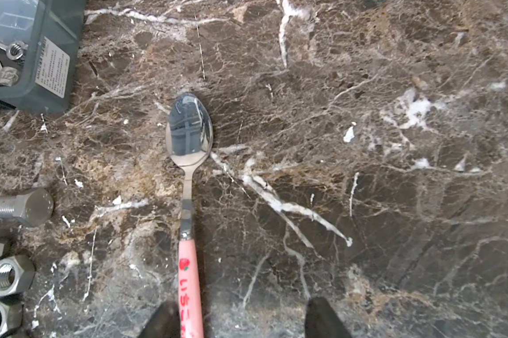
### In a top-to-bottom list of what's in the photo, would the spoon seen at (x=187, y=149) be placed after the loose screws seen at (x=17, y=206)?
No

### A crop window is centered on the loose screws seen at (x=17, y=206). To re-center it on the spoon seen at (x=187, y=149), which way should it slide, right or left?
Right

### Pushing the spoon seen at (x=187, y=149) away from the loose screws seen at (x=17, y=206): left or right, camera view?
Right

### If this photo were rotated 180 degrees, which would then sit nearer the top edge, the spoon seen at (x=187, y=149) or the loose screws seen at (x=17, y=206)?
The loose screws

